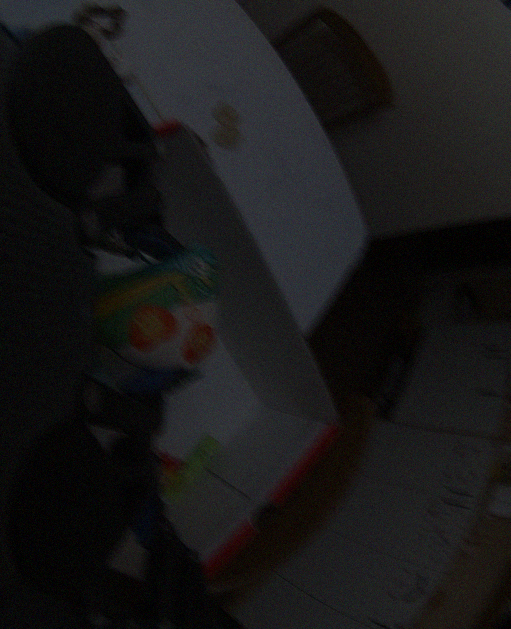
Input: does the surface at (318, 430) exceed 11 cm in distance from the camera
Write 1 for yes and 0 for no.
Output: 1
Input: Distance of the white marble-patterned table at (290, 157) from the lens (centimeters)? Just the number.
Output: 37.7
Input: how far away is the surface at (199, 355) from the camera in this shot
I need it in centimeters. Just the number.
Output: 14.2
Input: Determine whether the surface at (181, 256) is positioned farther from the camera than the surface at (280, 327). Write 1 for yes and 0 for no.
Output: 0
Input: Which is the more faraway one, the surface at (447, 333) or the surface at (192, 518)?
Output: surface at (447, 333)
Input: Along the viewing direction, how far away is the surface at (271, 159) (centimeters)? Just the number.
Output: 35.4
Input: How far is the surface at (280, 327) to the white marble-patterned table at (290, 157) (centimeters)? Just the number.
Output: 27.7
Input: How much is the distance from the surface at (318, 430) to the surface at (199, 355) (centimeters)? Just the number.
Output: 16.8
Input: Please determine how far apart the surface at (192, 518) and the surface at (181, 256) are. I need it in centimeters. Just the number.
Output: 23.1
